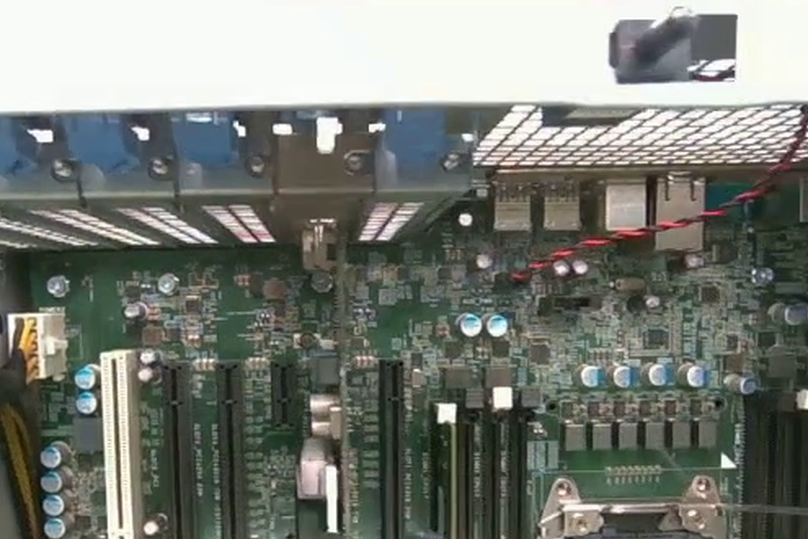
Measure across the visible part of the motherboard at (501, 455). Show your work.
True size ~ 28.0 cm
Endpoints: (43, 506), (766, 427)
Size in the image = sqrt((766 - 43)**2 + (506 - 427)**2) = 727 px
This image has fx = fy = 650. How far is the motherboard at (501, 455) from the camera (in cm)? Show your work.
Depth = focal length * true size / size in the image = 650 * 28.0 / 727 = 25.0 cm
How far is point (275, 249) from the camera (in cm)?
24.4
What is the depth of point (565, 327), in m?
0.247
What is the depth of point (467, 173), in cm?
13.7
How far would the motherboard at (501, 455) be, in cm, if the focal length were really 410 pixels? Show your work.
Depth = focal length * true size / size in the image = 410 * 28.0 / 727 = 15.8 cm
